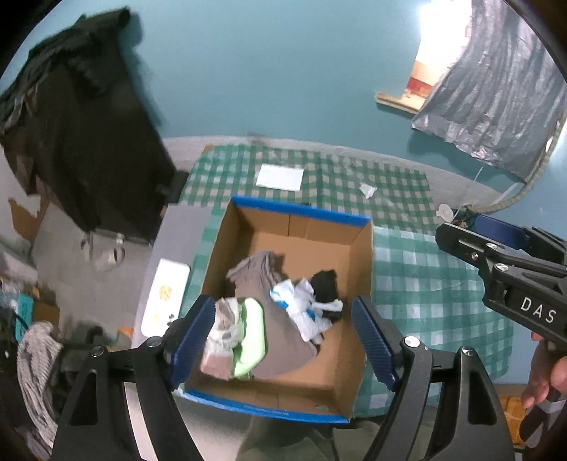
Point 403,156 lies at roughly 34.9 inches from the camera.
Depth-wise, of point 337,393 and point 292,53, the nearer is point 337,393.
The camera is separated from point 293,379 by 12.5 inches.
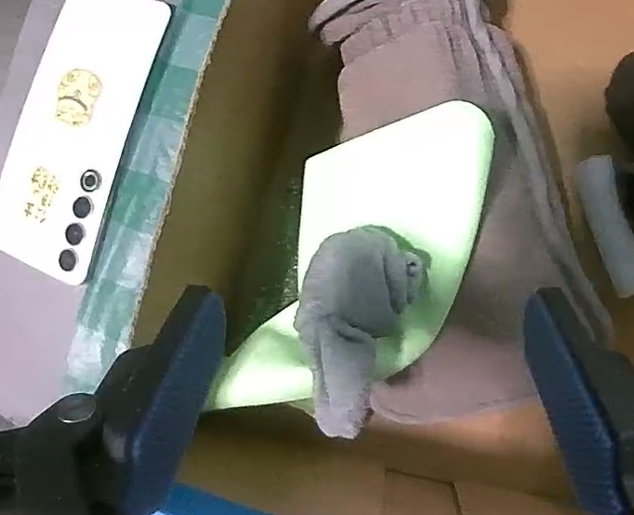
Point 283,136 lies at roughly 10.2 inches from the camera.
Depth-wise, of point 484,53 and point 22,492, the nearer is point 22,492.
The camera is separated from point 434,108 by 7.7 inches.
